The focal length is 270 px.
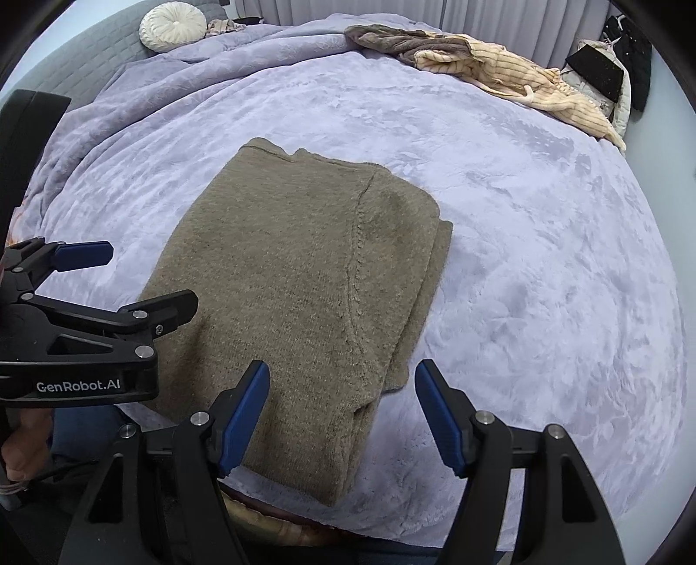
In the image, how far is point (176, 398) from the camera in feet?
0.474

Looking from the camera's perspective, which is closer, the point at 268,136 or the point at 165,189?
the point at 165,189

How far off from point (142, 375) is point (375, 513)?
6.97 inches

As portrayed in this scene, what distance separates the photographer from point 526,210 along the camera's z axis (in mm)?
265

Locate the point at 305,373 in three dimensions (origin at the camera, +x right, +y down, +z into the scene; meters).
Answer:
(-0.021, 0.045, 0.154)

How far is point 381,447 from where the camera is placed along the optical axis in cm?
16.4

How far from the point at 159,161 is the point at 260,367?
16.78 inches

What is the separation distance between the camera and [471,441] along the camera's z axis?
65 millimetres

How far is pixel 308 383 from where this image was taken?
0.151m

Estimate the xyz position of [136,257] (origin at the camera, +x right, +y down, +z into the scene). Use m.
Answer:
(-0.236, -0.046, 0.240)

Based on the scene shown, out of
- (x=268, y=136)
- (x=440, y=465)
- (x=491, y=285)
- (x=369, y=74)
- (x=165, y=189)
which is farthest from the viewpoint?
(x=369, y=74)

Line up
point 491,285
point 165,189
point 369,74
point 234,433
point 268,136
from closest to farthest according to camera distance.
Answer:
point 234,433
point 491,285
point 165,189
point 268,136
point 369,74

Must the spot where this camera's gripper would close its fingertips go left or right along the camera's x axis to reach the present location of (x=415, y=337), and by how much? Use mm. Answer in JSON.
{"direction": "right", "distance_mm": 53}

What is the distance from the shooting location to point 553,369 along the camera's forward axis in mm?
176

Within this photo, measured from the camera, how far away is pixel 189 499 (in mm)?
42

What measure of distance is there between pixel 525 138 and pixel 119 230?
67.0 cm

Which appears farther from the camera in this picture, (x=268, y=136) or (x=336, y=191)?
(x=268, y=136)

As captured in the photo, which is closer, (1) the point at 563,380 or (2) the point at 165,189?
(1) the point at 563,380

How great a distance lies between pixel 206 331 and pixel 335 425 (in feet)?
0.330

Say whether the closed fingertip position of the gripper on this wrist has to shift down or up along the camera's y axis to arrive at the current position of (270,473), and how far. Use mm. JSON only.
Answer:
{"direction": "down", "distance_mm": 71}

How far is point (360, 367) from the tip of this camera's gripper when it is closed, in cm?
2.4

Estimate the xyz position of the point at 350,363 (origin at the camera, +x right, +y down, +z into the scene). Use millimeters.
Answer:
(6, 39, 153)

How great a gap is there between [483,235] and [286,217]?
0.195m

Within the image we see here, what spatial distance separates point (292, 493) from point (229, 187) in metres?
0.264

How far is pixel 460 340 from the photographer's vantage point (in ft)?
0.635

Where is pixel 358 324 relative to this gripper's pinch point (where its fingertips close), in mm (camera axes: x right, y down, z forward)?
(10, -20, 34)

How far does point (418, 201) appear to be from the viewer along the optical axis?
8.35 inches
